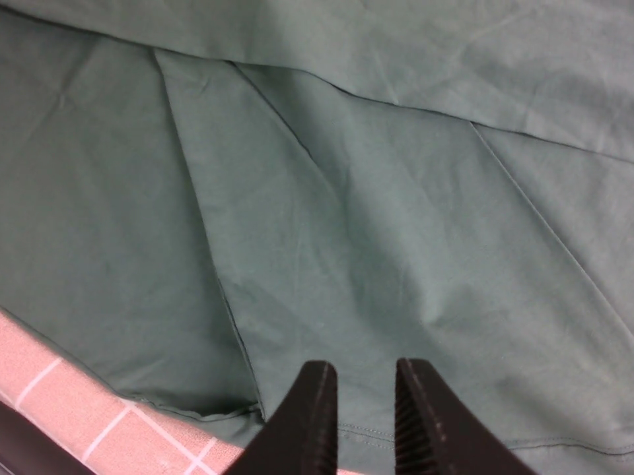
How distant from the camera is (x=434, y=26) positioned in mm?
368

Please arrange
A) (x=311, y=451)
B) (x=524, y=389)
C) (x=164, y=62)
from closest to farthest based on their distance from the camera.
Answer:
(x=311, y=451)
(x=524, y=389)
(x=164, y=62)

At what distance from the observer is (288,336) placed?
13.18 inches

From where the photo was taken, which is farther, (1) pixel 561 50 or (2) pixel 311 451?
(1) pixel 561 50

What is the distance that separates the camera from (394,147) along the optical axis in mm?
356

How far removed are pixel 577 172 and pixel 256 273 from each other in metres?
0.197

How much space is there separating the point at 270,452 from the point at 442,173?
0.291 metres

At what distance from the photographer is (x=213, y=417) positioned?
0.325 meters

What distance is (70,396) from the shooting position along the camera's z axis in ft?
1.156

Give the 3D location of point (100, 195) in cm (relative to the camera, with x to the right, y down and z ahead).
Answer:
(-13.0, -2.5, 36.8)

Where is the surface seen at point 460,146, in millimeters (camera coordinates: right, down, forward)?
(86, -54, 355)

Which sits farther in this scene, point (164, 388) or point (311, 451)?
point (164, 388)

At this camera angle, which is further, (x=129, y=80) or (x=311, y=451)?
(x=129, y=80)

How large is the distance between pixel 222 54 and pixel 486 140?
0.554 ft

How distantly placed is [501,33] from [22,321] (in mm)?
334

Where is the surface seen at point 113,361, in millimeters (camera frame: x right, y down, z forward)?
(-116, 71, 348)

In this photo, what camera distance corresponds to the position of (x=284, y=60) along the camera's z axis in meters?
0.369

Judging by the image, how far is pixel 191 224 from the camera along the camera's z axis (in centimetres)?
35.8

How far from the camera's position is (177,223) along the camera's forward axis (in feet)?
1.180

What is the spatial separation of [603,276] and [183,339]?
0.242 m

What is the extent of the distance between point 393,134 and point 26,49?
0.237 metres

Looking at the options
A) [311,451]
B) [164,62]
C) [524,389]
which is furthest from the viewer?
[164,62]

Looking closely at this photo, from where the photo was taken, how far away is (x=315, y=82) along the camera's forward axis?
36.6cm
